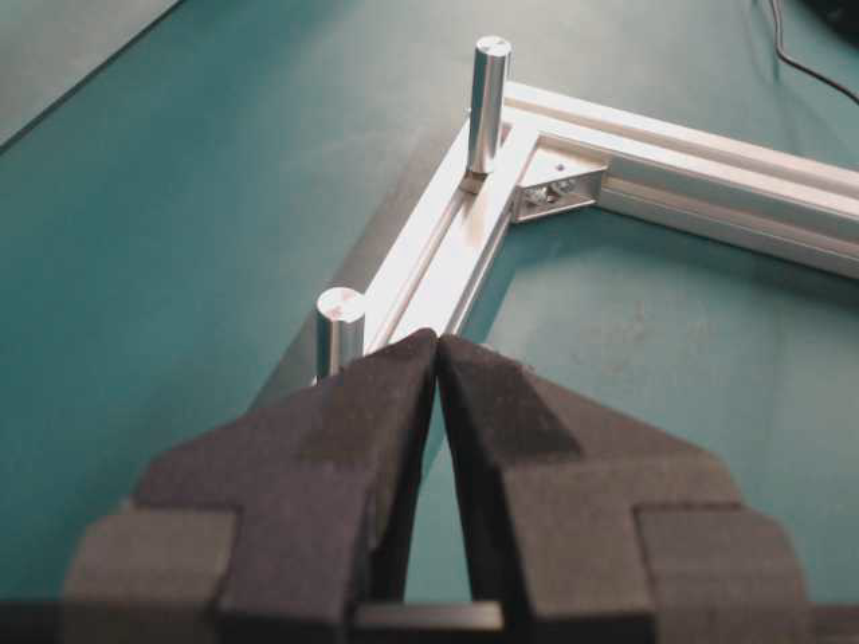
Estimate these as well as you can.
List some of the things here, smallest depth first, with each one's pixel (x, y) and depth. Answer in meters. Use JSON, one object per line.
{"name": "silver metal cylinder", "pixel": [340, 310], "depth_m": 0.205}
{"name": "silver metal cylinder", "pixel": [493, 54], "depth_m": 0.306}
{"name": "metal corner bracket", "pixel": [557, 153], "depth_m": 0.370}

